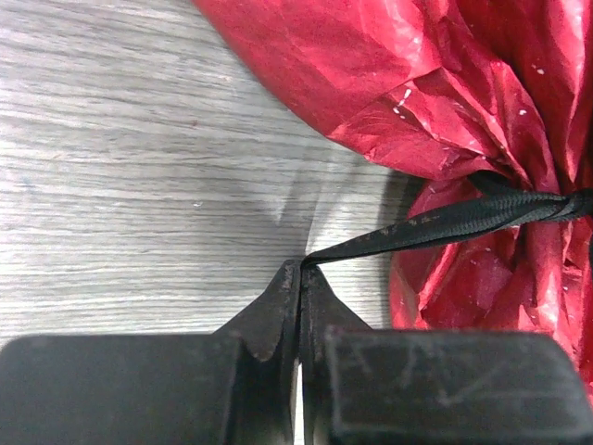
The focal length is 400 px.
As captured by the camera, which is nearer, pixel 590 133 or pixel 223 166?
pixel 590 133

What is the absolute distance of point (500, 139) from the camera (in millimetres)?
99

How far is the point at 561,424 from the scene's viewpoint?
0.095 feet

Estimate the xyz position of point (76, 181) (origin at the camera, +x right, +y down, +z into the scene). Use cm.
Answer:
(-6.3, -1.2, 11.6)

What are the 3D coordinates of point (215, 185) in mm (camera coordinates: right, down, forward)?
(-26, -12, 130)

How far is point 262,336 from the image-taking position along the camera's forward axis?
80 millimetres

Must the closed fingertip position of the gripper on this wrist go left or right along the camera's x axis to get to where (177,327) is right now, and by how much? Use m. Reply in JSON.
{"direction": "left", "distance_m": 0.043}

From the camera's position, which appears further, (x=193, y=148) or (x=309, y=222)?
(x=309, y=222)

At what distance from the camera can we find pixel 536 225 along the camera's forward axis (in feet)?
0.338

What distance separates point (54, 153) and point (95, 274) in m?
0.039

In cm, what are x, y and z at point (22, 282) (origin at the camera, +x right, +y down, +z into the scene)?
(-8.2, 1.8, 12.0)

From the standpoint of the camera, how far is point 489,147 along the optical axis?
0.335 feet

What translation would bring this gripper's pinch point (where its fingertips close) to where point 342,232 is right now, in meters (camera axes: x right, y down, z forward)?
(0.017, -0.015, 0.004)

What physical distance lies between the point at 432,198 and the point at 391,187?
2.3cm

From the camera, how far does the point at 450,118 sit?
0.331 ft

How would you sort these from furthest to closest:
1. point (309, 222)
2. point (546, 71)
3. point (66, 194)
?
point (309, 222) > point (66, 194) > point (546, 71)

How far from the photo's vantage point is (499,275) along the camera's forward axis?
11.6 centimetres

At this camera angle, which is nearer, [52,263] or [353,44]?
[353,44]

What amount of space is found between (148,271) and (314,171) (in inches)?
2.56

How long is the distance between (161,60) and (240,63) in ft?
0.073

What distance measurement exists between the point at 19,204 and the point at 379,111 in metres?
0.102

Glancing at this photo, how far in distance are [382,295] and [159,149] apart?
0.107 m

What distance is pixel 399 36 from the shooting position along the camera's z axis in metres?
0.089

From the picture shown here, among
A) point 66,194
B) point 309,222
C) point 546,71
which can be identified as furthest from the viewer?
point 309,222

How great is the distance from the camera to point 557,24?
86 mm

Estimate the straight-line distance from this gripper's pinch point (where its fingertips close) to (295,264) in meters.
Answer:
0.008
